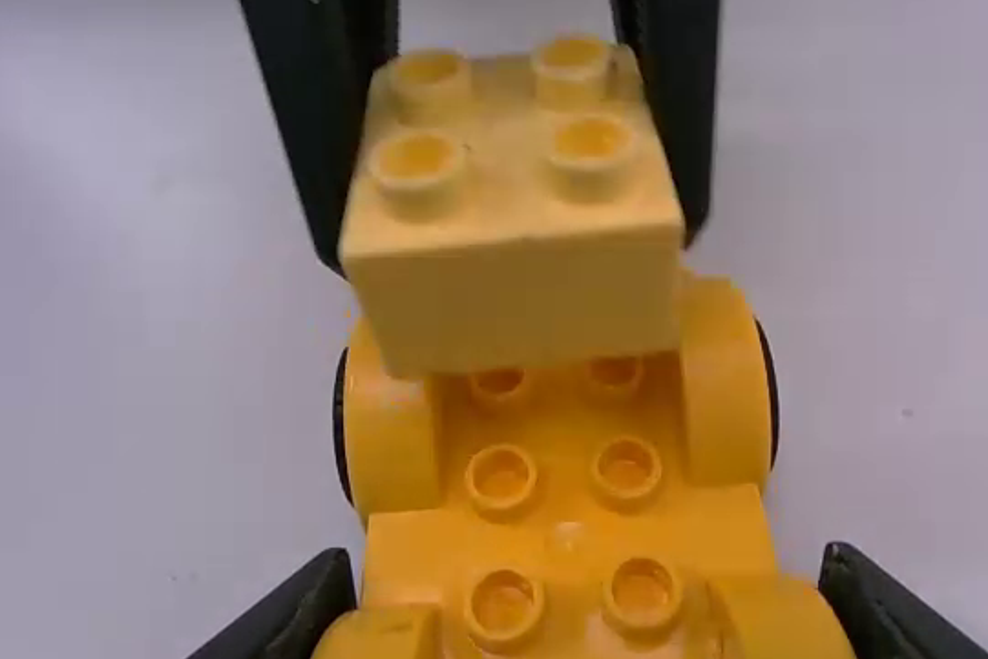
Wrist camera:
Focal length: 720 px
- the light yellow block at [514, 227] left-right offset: 0.8 cm left
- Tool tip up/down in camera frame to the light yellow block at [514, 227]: Up
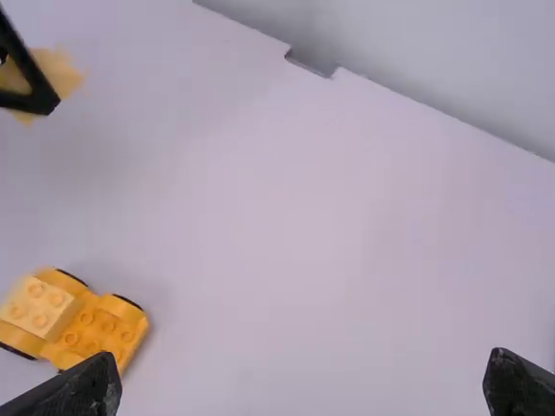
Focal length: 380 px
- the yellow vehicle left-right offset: 16.4 cm left
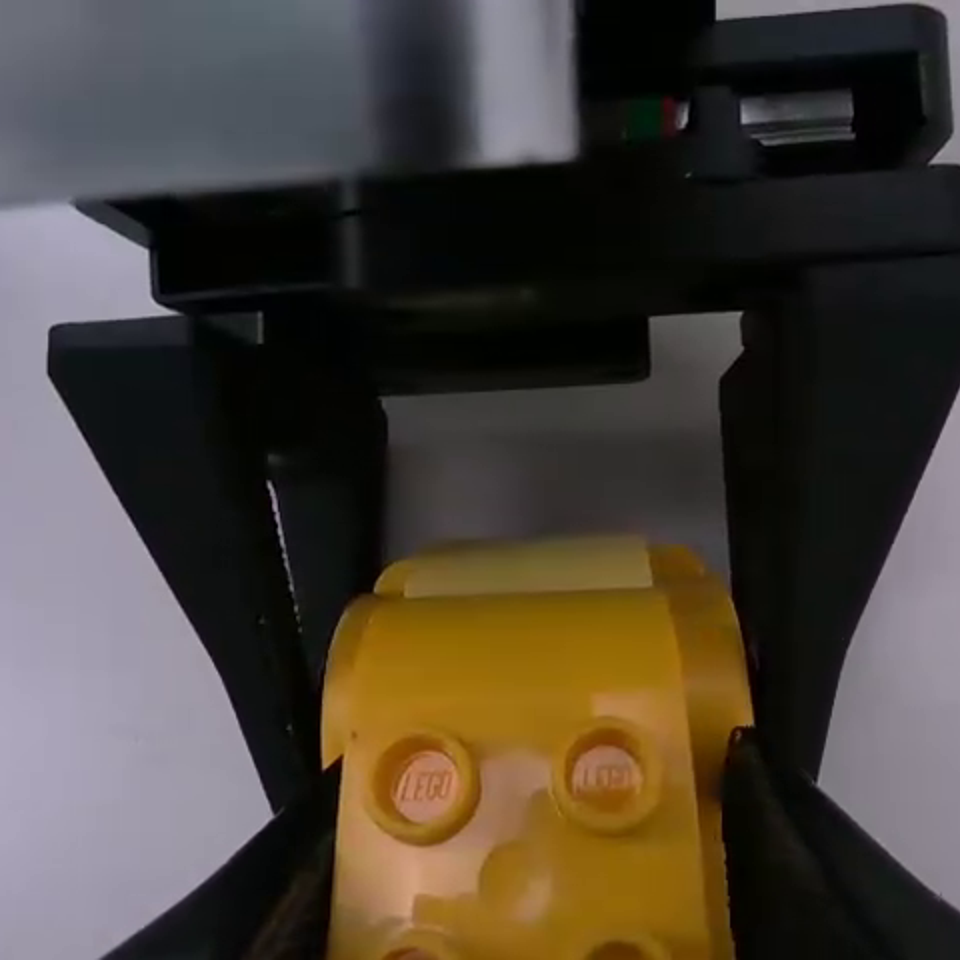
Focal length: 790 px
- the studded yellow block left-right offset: 0.3 cm left
